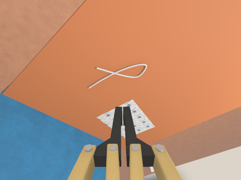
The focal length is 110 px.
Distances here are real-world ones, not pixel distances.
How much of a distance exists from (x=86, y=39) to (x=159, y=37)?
0.222 meters

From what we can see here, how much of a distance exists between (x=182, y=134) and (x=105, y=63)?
100.28 inches

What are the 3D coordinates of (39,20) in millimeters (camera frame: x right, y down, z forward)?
(-613, -527, 872)

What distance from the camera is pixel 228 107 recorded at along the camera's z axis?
0.652 meters

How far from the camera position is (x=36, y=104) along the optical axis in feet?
1.589

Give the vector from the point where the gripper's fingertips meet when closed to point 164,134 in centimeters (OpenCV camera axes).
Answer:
(29.6, 27.6, 65.3)

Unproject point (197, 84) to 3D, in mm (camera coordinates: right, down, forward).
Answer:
(340, -24, 507)

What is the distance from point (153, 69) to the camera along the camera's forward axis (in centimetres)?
43.1

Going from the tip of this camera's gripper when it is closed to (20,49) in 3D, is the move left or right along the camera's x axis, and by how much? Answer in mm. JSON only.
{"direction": "left", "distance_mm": 863}

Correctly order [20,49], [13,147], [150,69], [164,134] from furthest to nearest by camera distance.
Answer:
[20,49]
[164,134]
[13,147]
[150,69]

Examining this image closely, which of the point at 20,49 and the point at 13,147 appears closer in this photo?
the point at 13,147

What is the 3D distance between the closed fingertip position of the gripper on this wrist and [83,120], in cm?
52.1

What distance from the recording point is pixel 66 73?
40.4 centimetres

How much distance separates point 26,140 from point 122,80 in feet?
1.720

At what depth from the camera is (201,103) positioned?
0.598 m

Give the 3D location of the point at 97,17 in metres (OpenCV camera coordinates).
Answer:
(-0.061, -0.195, 0.307)

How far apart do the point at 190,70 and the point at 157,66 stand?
0.142m

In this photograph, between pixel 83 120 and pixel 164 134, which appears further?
pixel 164 134

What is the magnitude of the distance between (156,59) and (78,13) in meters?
0.276

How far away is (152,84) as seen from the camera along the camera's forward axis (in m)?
0.479

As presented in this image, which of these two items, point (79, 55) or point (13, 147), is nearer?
point (79, 55)

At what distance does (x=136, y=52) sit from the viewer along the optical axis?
38.1 centimetres

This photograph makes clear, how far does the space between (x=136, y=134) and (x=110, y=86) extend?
1.401ft

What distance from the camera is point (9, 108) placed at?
543mm

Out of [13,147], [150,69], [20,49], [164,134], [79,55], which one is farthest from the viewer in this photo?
[20,49]

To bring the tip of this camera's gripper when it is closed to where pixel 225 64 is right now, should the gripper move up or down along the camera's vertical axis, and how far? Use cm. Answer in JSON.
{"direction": "up", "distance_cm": 12.4}

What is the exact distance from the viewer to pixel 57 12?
850mm
